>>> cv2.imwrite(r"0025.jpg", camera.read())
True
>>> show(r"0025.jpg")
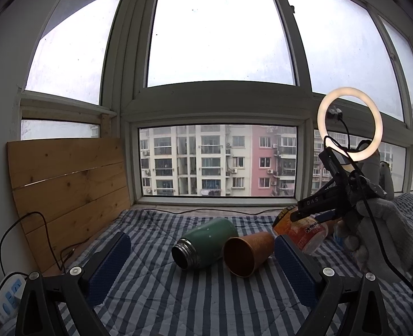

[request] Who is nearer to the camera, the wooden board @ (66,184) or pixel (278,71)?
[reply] wooden board @ (66,184)
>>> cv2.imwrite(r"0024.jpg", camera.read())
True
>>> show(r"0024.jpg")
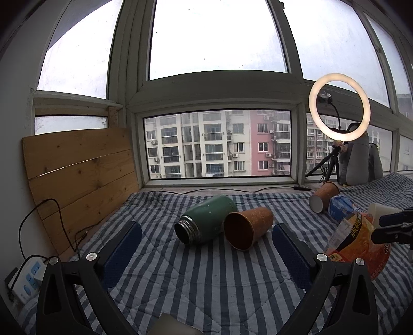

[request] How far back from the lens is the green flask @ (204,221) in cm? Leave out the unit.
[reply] 26.9
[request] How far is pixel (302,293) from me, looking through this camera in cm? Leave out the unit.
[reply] 14.1
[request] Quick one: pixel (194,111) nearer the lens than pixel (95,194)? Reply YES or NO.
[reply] NO
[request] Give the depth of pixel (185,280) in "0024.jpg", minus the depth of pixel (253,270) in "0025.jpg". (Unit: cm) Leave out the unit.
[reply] -3.4
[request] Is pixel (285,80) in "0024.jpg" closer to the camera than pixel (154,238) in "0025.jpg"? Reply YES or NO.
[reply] NO
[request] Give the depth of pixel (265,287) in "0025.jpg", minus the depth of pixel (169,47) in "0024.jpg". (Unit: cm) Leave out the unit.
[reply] -28.7
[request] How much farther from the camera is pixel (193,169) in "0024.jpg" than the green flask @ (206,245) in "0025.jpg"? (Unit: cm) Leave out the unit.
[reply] 40.7
